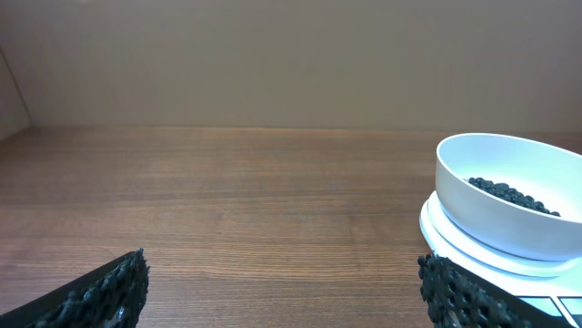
sideways alignment to the small white rectangular digital scale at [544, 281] (cm): right by 23
forward gap from the jaw tips along the approach axis to the round white bowl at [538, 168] (cm): 24
the small white rectangular digital scale distance along gripper axis (cm): 12
the round white bowl horizontal side vs hand: right
